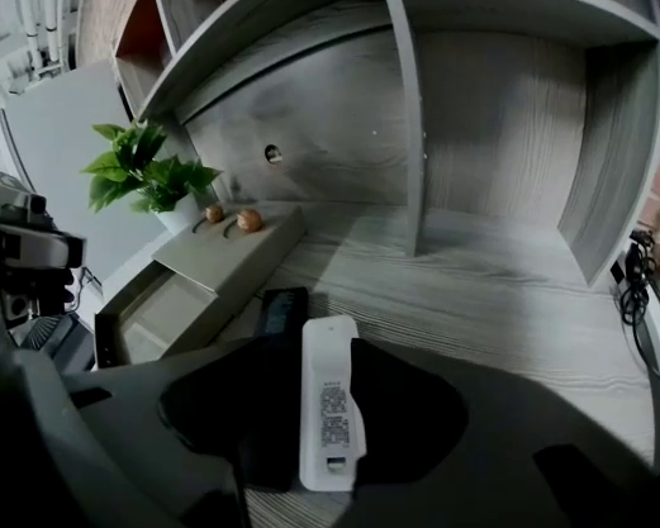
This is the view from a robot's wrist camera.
(1) between pixel x=468, y=226 and pixel x=299, y=172 which is further from camera
Solution: Pixel x=299, y=172 is more distant.
(2) Out of pixel x=271, y=255 and pixel x=248, y=113, which is closer in?
Solution: Pixel x=271, y=255.
(3) how far away is pixel x=265, y=245 from the camera in this shot
Report lengths in centimeters. Roughly is fine.
Solution: Estimated at 24 centimeters.
(4) How far does the camera sit from pixel x=215, y=307? Report lengths in centimeters. Roughly is fine.
Solution: The depth is 18 centimeters.
